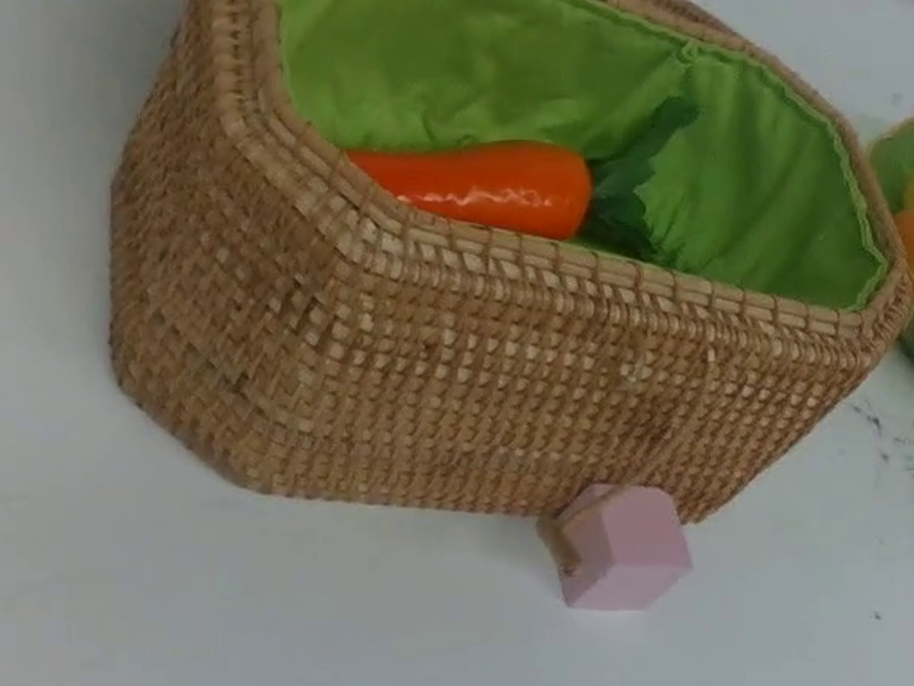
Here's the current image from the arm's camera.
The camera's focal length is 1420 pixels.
Direction check: does moving the basket @ (391, 357) to the pink cube @ (622, 529) mean going left or right in the image?
Right.
Is the pink cube @ (622, 529) less than 4 inches wide? (Y/N)
Y.
Starting at the pink cube @ (622, 529) in the picture, would you move down or up to reach the basket @ (391, 357)?
Up.
